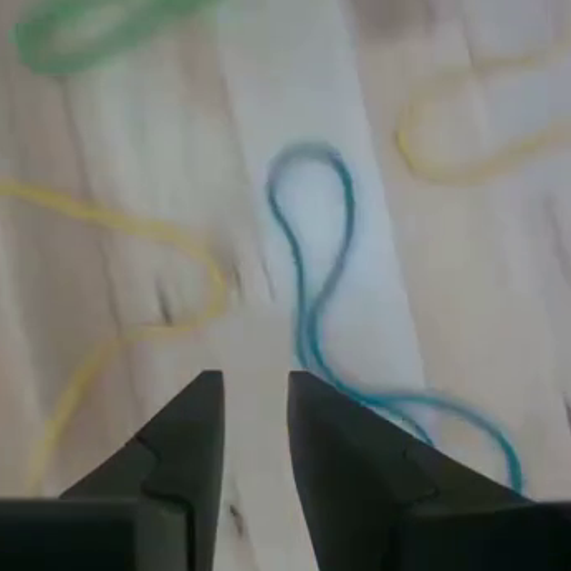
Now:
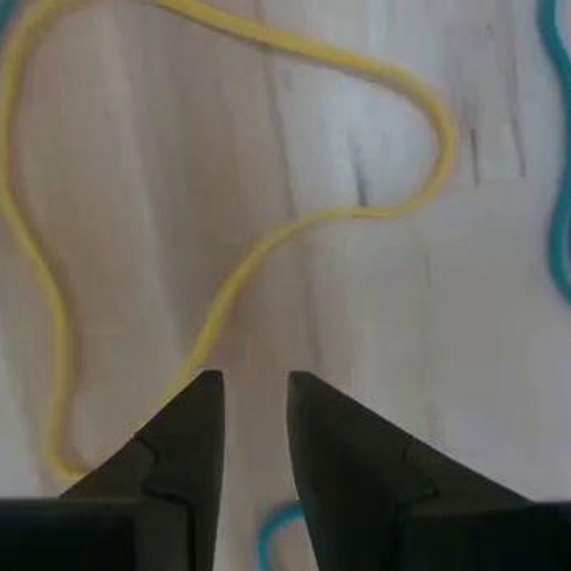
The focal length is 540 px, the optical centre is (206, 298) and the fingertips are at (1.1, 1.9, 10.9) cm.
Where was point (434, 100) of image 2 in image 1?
[208, 257]
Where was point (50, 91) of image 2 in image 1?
out of view
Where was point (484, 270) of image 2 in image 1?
[253, 363]
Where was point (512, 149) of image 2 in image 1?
[264, 284]
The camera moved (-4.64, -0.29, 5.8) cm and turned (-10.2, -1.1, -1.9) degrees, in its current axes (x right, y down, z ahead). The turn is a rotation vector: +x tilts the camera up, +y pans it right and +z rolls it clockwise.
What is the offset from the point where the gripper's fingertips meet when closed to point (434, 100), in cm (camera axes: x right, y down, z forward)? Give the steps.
Match in image 1: (208, 257)
Lens distortion: small
Corrected for the turn = (208, 257) rotated by (10.2, 1.1, 1.9) degrees = (222, 158)
Shift in x = 222 − 434 = -212 px
Pixels from centre = 222 − 206 = 16 px
Depth = (focal length × move right − pixels from centre × move ahead) ÷ shift = (540 × (-4.64) − 16 × 5.8) ÷ (-212) = (-2505.6 − 92.8) ÷ (-212) = -2598.4 ÷ (-212) = 12.3 cm
Right of the camera = (x − centre x) × depth ÷ focal length = (434 − 206) × 12.3 ÷ 540 = 5.2 cm
Down from the camera = (y − centre y) × depth ÷ focal length = (100 − 298) × 12.3 ÷ 540 = -4.5 cm
From the fingertips = (right, down, depth) − fingertips = (5.2, -4.5, 12.3) − (1.1, 1.9, 10.9) = (4.1, -6.4, 1.4) cm
Between the fingers? no
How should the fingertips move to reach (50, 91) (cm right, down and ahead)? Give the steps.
Match in image 1: out of view, so can't triangulate
Depth by eye ≈ 12.6 cm
Right of the camera = (x − centre x) × depth ÷ focal length = (50 − 206) × 12.6 ÷ 540 = -3.6 cm
Down from the camera = (y − centre y) × depth ÷ focal length = (91 − 298) × 12.6 ÷ 540 = -4.8 cm
From the fingertips = (right, down, depth) − fingertips = (-3.6, -4.8, 12.6) − (1.1, 1.9, 10.9) = (-4.7, -6.7, 1.7) cm
Between the fingers? no
